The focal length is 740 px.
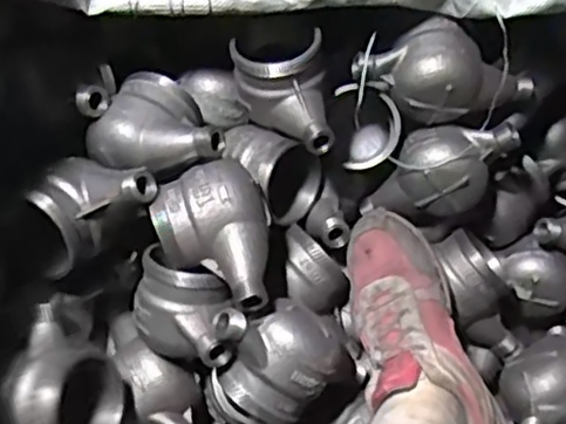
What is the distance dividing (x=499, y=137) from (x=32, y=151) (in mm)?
395

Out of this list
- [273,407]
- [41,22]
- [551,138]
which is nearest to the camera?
[273,407]

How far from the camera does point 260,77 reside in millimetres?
628

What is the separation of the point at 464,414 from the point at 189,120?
33.2 cm

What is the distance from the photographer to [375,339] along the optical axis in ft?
2.05

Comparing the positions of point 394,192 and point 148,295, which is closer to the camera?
point 148,295

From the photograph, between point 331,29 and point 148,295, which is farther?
point 331,29

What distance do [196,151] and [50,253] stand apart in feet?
0.49

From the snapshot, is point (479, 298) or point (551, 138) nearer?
point (479, 298)

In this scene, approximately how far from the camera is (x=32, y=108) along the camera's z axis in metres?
0.61

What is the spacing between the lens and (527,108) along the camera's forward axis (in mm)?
703

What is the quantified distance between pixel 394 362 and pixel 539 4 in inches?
11.93

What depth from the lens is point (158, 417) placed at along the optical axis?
62.5cm

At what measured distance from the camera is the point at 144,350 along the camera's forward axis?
626 mm

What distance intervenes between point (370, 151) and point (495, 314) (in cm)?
20.0

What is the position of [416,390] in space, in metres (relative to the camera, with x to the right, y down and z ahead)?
(0.102, 0.137, 0.568)

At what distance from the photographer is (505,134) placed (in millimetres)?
646

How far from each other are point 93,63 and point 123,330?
0.24m

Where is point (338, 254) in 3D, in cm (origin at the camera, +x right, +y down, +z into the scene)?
(5.0, 3.9, 67.1)

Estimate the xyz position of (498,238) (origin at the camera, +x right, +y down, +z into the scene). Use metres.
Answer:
(0.215, 0.026, 0.737)

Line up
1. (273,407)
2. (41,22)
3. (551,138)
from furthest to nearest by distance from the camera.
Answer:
(551,138) → (41,22) → (273,407)

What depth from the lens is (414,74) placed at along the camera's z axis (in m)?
0.63

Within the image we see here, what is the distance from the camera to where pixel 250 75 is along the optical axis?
630 millimetres
